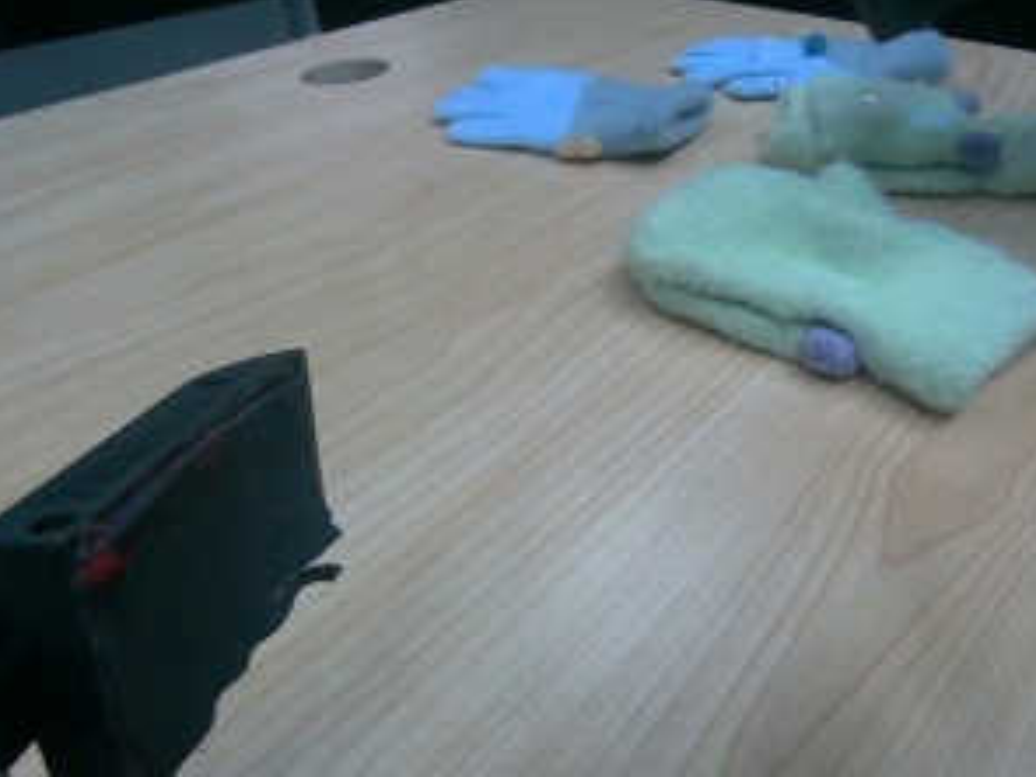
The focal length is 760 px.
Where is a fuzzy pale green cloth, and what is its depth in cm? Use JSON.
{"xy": [771, 253], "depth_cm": 21.0}
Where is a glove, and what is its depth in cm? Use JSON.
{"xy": [547, 110], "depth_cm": 33.9}
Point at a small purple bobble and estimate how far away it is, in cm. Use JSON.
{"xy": [831, 351], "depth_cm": 19.3}
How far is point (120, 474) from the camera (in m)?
0.06
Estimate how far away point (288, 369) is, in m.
0.09
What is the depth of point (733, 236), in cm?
21.3
